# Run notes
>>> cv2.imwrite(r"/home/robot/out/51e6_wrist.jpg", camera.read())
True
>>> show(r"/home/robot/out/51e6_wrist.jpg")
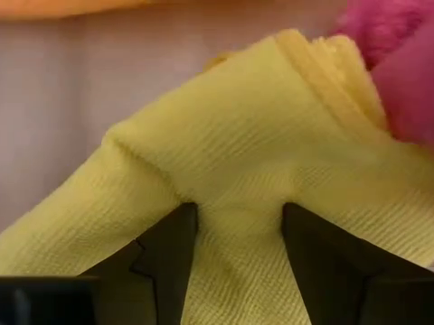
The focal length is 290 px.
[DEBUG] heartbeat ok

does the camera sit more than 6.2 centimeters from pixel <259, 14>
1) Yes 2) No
1) Yes
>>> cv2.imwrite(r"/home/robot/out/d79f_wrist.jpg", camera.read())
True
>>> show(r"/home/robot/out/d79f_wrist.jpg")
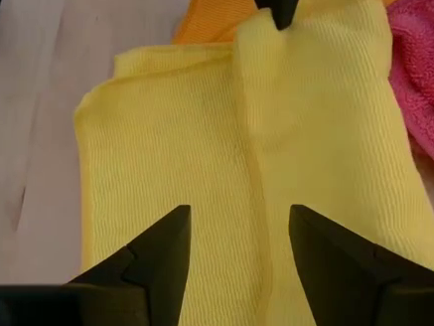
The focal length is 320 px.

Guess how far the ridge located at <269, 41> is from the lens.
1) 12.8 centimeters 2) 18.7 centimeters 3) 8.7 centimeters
2) 18.7 centimeters
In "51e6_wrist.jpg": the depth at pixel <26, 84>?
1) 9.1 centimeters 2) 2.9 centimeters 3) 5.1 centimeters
1) 9.1 centimeters
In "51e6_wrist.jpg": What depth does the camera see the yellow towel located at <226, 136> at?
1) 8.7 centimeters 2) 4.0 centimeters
1) 8.7 centimeters
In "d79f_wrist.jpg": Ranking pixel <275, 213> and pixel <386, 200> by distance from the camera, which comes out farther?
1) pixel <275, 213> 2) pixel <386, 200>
1) pixel <275, 213>
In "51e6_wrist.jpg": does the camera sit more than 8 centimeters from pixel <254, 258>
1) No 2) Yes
2) Yes
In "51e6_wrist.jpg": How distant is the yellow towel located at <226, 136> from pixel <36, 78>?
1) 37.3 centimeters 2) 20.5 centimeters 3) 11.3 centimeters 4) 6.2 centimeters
4) 6.2 centimeters
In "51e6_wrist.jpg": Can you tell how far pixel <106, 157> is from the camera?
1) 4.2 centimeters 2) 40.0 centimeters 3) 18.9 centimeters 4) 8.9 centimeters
4) 8.9 centimeters
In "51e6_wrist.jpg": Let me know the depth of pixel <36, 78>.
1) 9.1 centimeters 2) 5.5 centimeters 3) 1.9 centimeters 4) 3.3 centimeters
1) 9.1 centimeters
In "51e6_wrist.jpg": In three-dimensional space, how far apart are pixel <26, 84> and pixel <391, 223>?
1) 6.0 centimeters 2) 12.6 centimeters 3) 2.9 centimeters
2) 12.6 centimeters
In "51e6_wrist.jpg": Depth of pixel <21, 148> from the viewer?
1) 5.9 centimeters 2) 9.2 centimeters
2) 9.2 centimeters
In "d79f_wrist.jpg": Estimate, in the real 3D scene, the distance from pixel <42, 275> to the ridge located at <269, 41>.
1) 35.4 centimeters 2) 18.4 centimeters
2) 18.4 centimeters
